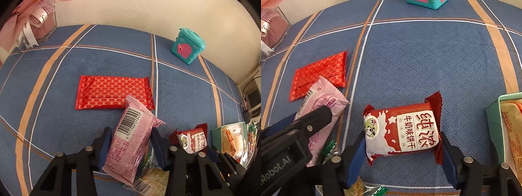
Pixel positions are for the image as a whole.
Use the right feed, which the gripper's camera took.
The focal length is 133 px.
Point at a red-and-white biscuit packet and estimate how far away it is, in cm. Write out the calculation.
Location: (402, 131)
Endpoints: (363, 129), (439, 128)
Apparent size = √((439 − 363)² + (129 − 128)²) = 76 px
True size ≈ 6.2 cm
Distance from the camera = focal length × true size / apparent size = 133 × 6.2 / 76 = 10.8 cm
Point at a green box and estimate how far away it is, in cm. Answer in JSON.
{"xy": [493, 110], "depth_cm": 10.2}
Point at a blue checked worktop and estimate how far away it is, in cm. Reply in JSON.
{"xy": [419, 54], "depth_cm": 15.6}
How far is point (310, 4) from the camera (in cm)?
28.3
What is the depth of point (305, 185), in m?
0.050
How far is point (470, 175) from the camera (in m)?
0.057
